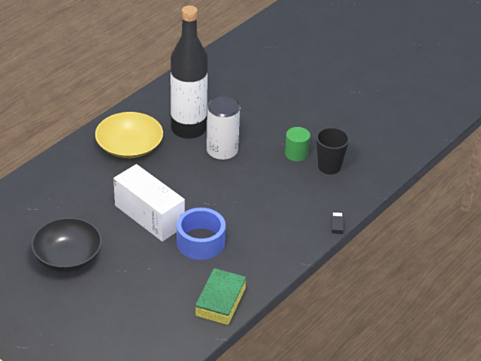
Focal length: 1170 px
Input: Next: overall length of the can at pixel x=222, y=128.
[A] 0.4 ft
[B] 0.8 ft
[C] 0.2 ft
Output: A
Input: How long is the cylinder at pixel x=297, y=144 physically?
Output: 0.2 ft
Input: Before I do anything, I need to know how wide the can at pixel x=222, y=128 is.
[A] 0.1 ft
[B] 0.3 ft
[C] 0.2 ft
Output: C
Input: How wide do my fingers need to spread to hold the roll of tape at pixel x=201, y=244?
[A] 0.3 ft
[B] 0.1 ft
Output: A
Input: Planning a pinch grasp: is the bottle at pixel x=189, y=80 narrower than the 0.5 ft finger gap?
[A] Yes
[B] No
Output: A
